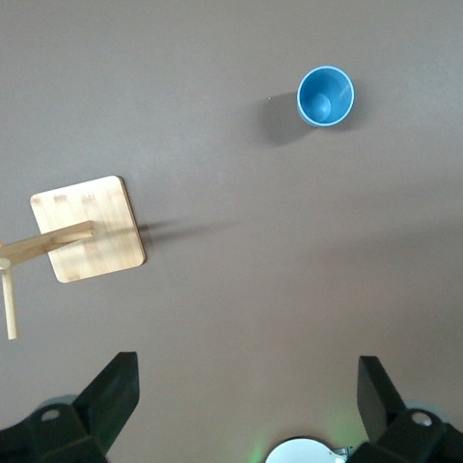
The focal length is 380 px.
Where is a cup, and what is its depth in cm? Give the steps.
Position in the image: (326, 95)
Edges: (296, 96), (354, 96)
Span in the image = 354 - 296 = 58 px
Actual span ≈ 8.7 cm
Depth = focal length × actual span / span in the image = 380 × 8.7 / 58 = 57.0 cm
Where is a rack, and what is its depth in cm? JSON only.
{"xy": [77, 232], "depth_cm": 54.6}
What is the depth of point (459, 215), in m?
0.648
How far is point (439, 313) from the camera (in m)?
0.679
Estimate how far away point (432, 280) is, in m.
0.667
